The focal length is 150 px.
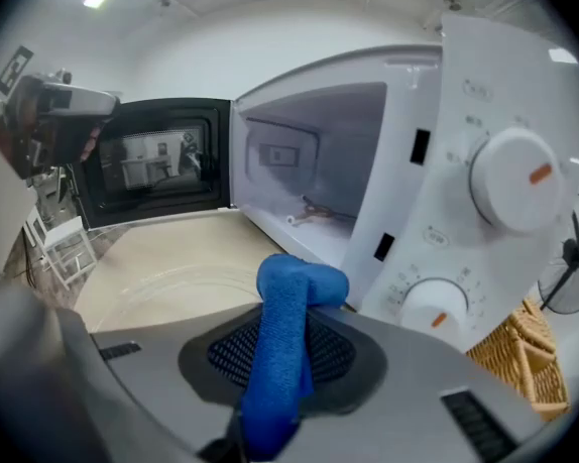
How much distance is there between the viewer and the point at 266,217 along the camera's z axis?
263 millimetres

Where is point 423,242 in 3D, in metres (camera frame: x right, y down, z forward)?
(0.077, 0.007, 0.072)

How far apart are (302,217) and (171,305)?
9.78 inches

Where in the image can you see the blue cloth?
(284, 373)

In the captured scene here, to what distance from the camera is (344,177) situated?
0.394m

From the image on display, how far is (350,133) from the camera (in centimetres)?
33.6

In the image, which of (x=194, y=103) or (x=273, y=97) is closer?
(x=273, y=97)

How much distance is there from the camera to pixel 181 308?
0.140 m

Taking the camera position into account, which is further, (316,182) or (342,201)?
(316,182)

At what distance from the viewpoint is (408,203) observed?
94 mm

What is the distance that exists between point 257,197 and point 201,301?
0.884 ft

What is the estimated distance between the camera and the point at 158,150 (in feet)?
0.735

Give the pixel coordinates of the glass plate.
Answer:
[160, 283]

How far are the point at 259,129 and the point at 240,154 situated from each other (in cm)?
7.2

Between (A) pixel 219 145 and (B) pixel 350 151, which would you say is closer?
(A) pixel 219 145

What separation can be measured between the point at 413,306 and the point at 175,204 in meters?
0.394

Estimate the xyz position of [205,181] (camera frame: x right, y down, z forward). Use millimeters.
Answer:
(-187, -112, 301)

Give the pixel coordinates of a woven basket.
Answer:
(524,359)

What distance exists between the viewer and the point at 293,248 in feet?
0.722

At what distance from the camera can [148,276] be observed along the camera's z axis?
0.526ft

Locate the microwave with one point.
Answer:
(504, 122)
